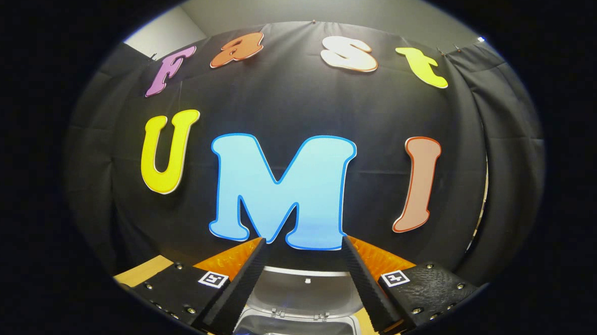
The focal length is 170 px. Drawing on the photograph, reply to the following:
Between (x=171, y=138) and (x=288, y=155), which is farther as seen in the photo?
(x=171, y=138)

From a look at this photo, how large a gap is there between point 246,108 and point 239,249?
0.387m

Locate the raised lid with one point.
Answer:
(303, 291)

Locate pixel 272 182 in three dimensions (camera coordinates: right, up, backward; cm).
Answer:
(-5.7, -3.7, -35.3)

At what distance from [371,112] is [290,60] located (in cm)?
30.4

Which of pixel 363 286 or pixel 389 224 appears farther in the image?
pixel 389 224

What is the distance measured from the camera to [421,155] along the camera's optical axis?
0.337 meters

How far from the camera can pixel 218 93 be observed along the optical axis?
1.330 ft

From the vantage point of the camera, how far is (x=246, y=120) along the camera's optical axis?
0.385 meters

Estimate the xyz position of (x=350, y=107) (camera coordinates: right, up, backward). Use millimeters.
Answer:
(130, 174, -365)

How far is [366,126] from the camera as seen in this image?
0.356 meters

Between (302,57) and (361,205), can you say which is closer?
(361,205)

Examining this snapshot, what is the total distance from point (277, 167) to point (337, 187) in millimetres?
144

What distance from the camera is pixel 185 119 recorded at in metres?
0.406

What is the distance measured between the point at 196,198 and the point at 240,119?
0.283m

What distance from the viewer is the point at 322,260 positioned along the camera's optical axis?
0.361 meters

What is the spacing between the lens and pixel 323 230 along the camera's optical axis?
0.338 meters

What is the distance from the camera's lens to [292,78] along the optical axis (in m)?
0.387
